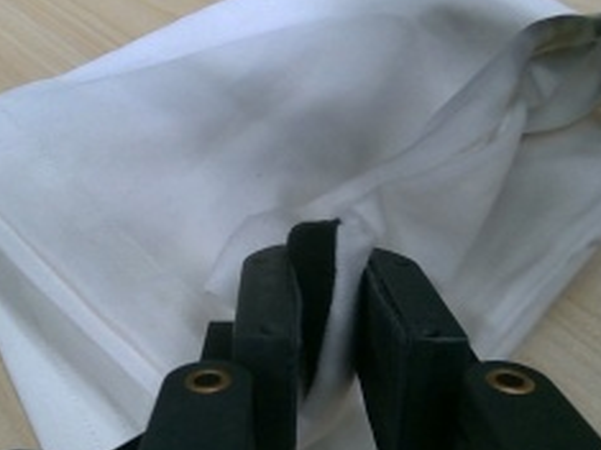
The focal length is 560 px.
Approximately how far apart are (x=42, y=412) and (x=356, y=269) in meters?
0.088

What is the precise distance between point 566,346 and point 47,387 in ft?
0.418

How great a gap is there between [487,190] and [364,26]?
82 mm

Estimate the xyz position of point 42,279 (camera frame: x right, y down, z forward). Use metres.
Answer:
(-0.067, 0.014, 0.140)

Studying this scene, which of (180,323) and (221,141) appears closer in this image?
(180,323)

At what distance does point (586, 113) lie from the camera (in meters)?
0.171

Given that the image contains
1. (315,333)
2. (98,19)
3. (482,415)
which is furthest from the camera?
(98,19)

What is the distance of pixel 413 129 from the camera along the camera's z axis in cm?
17.3

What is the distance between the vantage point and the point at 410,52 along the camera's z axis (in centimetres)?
18.9

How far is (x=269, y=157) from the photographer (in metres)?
0.165

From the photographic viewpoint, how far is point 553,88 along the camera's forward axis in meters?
0.167

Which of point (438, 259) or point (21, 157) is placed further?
point (21, 157)

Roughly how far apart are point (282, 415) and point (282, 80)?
132mm

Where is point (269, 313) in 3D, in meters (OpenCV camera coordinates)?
(-0.004, 0.013, 0.078)

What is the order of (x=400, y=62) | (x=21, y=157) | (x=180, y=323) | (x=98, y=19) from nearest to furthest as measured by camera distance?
(x=180, y=323) → (x=21, y=157) → (x=400, y=62) → (x=98, y=19)

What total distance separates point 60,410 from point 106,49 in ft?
0.497

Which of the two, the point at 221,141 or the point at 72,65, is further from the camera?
the point at 72,65

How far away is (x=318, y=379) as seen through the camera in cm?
8.8

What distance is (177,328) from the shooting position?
4.67 inches

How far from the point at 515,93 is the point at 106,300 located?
126 millimetres

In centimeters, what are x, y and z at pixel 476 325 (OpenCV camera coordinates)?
(3.8, 2.2, 12.2)

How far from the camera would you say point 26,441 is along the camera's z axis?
12.6 centimetres

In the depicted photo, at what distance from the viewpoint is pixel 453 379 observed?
0.238 feet
